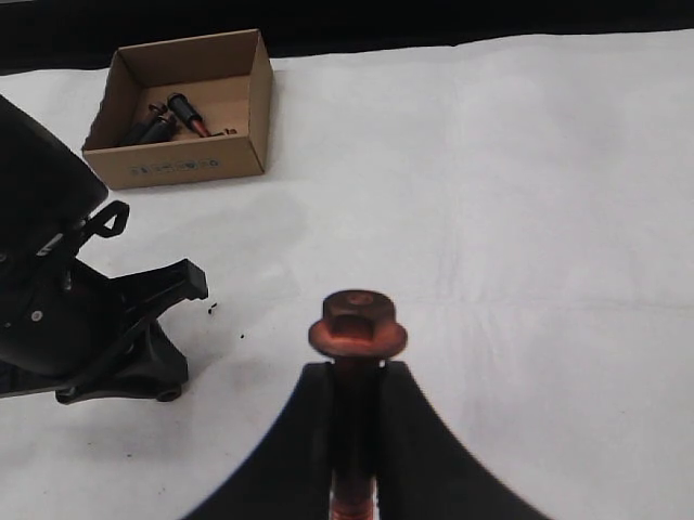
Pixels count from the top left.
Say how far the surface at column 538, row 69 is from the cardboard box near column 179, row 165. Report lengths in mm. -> 348 mm
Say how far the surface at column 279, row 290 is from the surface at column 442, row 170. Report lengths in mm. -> 175 mm
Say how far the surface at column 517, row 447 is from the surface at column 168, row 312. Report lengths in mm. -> 271 mm
